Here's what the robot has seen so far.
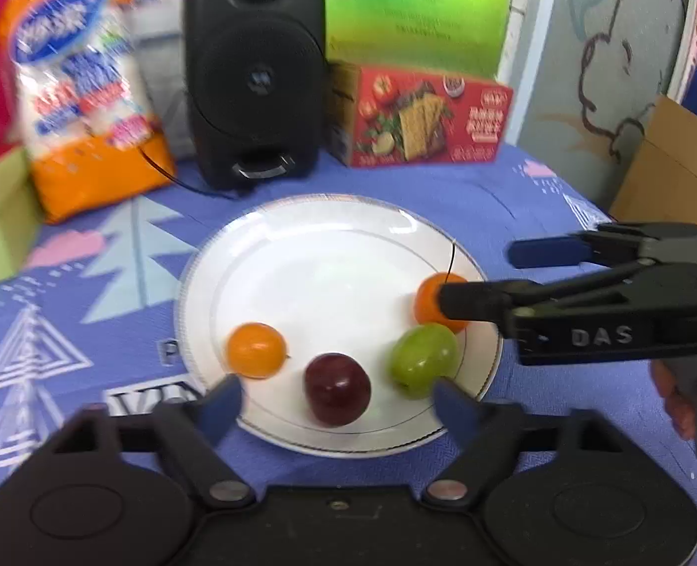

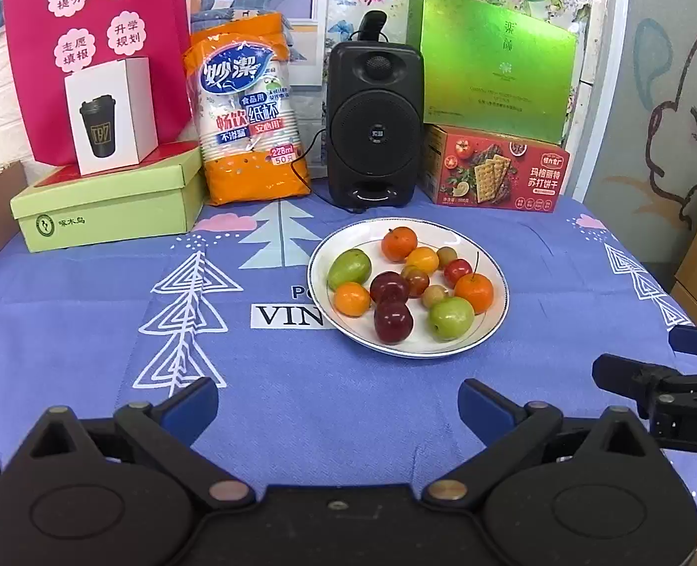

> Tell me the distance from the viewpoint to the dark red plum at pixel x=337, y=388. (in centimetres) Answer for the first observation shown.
I'd say 16.9cm.
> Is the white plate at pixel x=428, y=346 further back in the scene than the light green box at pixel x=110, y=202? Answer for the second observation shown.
no
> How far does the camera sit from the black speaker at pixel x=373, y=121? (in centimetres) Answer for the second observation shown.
Close to 42.8cm.
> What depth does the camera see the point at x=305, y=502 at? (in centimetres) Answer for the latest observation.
I'd say 5.5cm.
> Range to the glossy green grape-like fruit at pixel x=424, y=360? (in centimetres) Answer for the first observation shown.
Approximately 18.6cm.
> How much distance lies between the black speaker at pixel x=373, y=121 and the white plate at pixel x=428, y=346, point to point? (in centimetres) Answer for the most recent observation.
It's about 28.1cm.
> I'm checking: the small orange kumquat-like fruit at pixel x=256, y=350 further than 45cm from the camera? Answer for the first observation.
no
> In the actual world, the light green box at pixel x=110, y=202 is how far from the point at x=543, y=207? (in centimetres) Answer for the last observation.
Just about 63.3cm.
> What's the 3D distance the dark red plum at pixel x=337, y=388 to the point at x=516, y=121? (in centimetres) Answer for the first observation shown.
Somewhere around 60.1cm.
